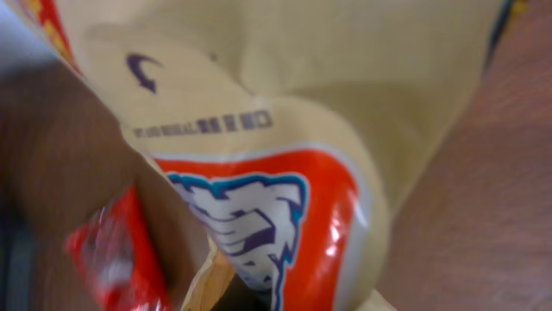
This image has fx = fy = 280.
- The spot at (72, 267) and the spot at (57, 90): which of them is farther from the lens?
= spot at (57, 90)
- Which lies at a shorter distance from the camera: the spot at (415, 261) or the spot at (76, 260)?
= spot at (415, 261)
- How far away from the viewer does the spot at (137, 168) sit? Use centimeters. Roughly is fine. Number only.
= 32
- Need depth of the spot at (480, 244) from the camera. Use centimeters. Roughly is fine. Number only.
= 17
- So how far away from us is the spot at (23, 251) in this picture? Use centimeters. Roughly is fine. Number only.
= 41
